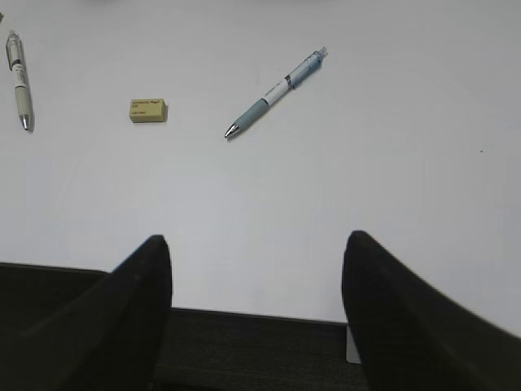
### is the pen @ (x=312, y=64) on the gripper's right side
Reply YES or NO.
YES

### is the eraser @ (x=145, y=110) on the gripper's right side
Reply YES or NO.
NO

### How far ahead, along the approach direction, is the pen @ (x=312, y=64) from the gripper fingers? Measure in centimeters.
31.7 centimeters

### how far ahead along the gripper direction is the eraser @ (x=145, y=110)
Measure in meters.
0.284 meters

